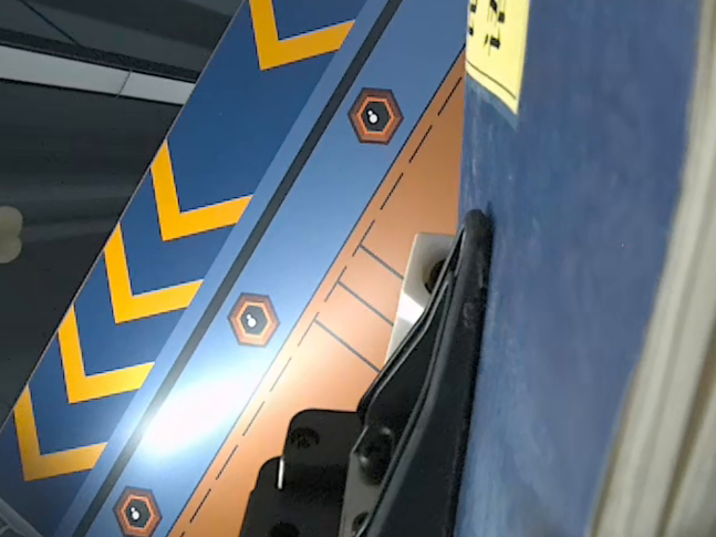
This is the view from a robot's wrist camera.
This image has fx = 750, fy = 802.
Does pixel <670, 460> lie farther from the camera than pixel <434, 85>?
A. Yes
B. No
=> B
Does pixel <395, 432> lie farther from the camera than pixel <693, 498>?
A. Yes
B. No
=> A
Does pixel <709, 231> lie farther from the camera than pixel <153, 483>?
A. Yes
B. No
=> B
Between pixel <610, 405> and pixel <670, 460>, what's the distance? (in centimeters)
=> 0.7 centimetres
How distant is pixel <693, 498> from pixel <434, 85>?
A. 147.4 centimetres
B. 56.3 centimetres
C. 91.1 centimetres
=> B
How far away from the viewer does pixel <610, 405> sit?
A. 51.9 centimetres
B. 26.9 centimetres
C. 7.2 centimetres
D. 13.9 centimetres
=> C
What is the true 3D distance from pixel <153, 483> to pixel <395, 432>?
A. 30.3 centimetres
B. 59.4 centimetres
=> B
